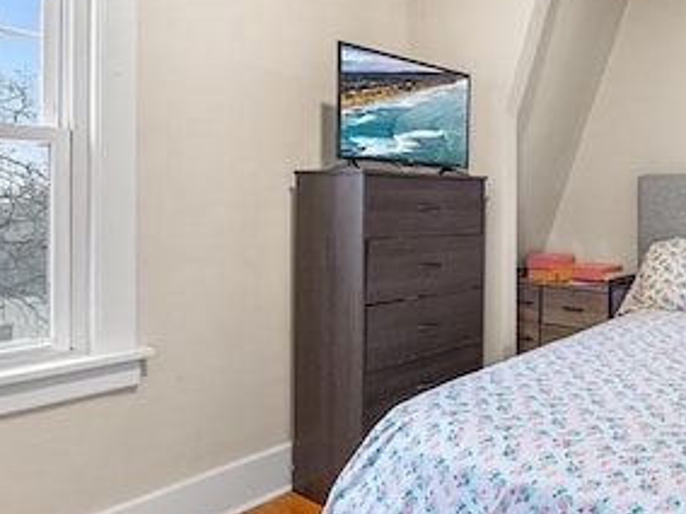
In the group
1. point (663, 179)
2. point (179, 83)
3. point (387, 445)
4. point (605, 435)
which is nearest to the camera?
point (605, 435)

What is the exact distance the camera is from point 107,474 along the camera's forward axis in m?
2.32

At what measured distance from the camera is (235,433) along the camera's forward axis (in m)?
2.63

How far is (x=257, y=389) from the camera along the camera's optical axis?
8.78ft

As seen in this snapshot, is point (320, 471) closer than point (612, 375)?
No

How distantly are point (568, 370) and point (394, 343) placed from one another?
0.82 meters

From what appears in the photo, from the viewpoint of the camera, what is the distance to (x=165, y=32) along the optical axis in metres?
2.33

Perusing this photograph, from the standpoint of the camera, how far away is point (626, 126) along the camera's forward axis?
3155 mm

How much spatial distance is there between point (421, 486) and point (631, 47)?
2.69 metres

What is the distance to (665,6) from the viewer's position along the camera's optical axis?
2.97 m

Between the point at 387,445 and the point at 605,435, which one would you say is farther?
the point at 387,445

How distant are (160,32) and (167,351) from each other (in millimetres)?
1079

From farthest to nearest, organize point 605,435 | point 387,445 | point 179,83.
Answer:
point 179,83
point 387,445
point 605,435

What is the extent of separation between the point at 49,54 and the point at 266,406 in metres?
1.44

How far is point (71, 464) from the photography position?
2240 mm

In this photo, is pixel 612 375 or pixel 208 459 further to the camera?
pixel 208 459

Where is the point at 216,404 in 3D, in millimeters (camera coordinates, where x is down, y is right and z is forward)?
(525, -422, 2568)

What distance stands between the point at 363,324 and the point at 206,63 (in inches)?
42.9

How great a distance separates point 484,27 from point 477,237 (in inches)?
38.5

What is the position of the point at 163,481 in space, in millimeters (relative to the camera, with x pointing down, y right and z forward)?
(748, -565, 2453)

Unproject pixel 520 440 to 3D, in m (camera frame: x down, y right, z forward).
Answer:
(0.40, 0.39, 1.38)

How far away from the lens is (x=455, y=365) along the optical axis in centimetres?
277

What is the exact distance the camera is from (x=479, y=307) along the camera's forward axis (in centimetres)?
286
